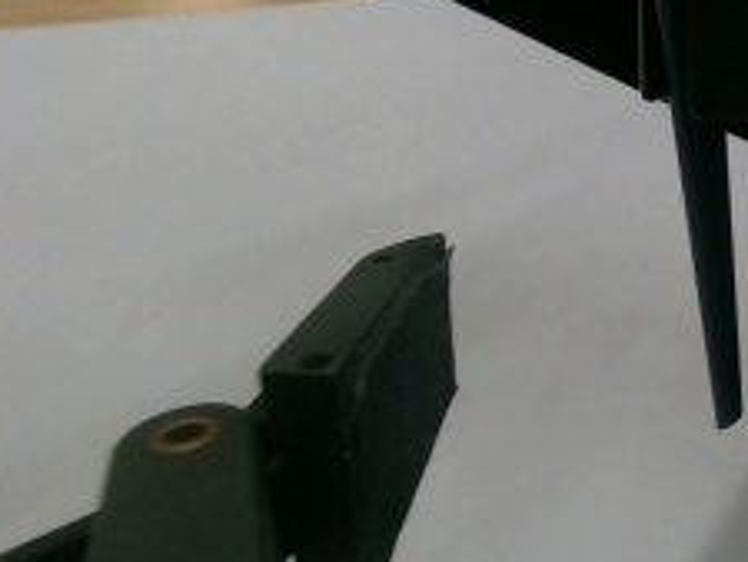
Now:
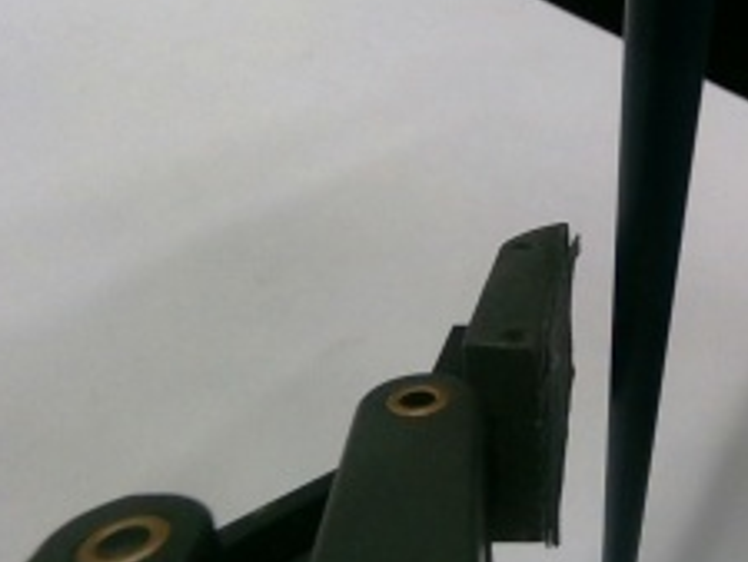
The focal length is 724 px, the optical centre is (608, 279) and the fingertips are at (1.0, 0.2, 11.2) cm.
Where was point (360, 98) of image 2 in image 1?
[465, 178]
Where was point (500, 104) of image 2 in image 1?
[586, 184]
